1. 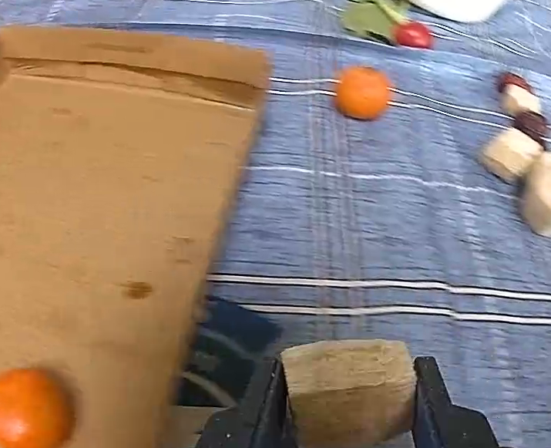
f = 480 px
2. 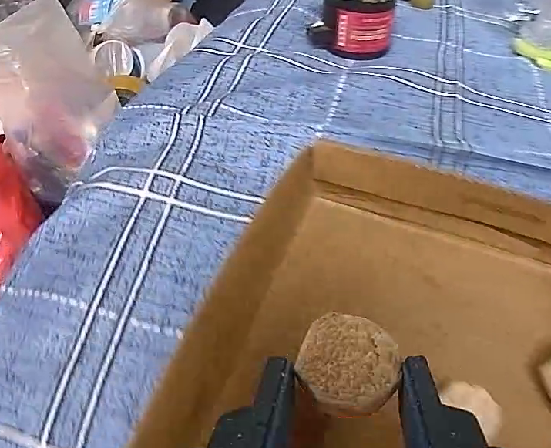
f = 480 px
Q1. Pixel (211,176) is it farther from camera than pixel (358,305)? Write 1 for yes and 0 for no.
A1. 1

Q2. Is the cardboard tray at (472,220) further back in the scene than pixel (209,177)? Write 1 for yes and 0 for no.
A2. 0

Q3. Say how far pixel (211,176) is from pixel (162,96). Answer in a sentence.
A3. That's roughly 8.5 centimetres.

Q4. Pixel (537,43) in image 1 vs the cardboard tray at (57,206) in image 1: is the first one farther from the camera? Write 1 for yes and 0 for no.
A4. 1

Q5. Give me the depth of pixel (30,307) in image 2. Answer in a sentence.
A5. It's 20.7 centimetres away.

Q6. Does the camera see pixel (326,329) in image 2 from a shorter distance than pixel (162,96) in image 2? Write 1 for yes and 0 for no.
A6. 1

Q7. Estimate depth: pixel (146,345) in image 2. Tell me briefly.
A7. Approximately 20.2 centimetres.

